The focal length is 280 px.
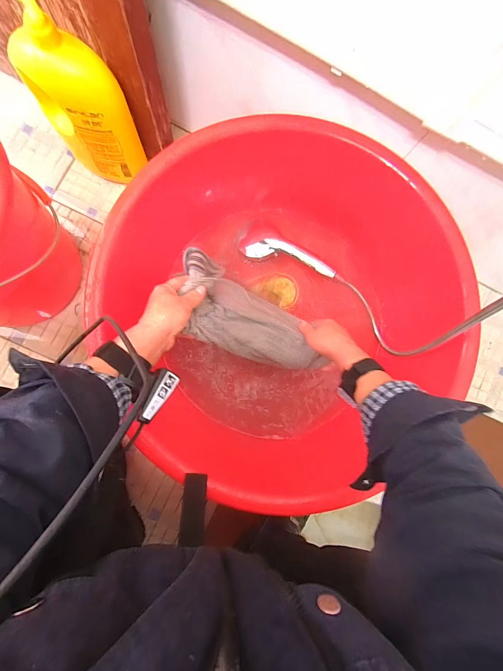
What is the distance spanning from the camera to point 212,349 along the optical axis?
57.1 centimetres

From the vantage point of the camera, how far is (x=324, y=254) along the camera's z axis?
2.106 ft

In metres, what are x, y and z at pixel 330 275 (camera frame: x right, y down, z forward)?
(0.171, -0.131, 0.610)

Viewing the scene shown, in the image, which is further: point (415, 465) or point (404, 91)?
point (404, 91)

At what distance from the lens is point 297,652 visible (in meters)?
0.153

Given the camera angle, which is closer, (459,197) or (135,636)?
(135,636)

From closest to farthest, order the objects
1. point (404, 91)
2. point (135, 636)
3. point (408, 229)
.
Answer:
point (135, 636), point (404, 91), point (408, 229)

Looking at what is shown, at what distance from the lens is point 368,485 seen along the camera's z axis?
33.6 cm

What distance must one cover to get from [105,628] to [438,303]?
591mm

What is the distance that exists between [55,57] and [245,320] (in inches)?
17.70

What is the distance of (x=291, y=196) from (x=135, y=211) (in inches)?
12.80

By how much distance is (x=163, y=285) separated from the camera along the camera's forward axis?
14.89 inches

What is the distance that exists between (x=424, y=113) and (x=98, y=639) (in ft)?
1.923

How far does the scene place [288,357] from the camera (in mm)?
498

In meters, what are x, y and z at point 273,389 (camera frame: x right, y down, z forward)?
(0.045, 0.111, 0.580)

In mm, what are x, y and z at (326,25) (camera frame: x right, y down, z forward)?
(97, -401, 364)

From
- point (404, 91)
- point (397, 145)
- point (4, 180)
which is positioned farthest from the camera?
point (397, 145)

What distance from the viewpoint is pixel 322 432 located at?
0.577 m

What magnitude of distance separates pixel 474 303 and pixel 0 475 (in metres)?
0.615

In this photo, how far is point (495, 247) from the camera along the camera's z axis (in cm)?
55.5

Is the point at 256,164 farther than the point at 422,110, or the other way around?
the point at 256,164

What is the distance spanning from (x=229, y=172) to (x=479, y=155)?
0.378 m

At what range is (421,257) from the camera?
51.8 centimetres
